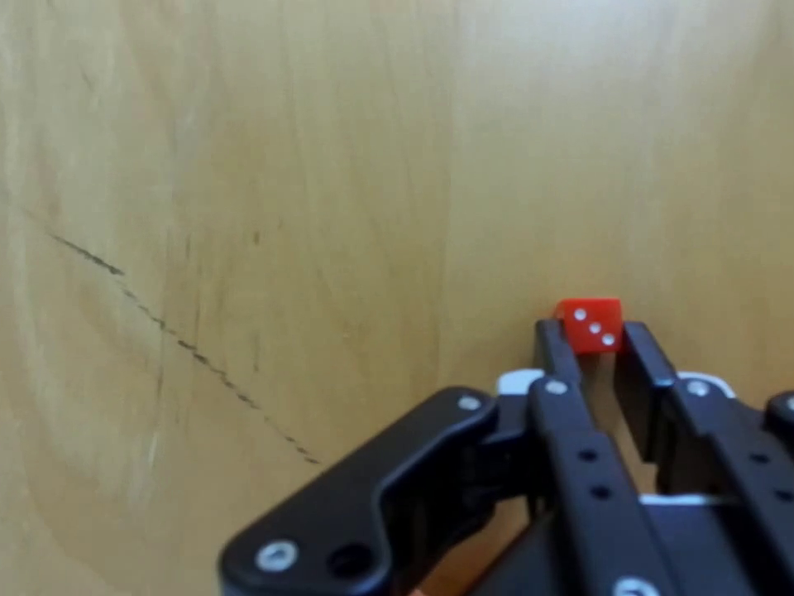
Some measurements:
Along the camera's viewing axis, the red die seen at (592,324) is 16.7cm out.
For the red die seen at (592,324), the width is 1.6cm.
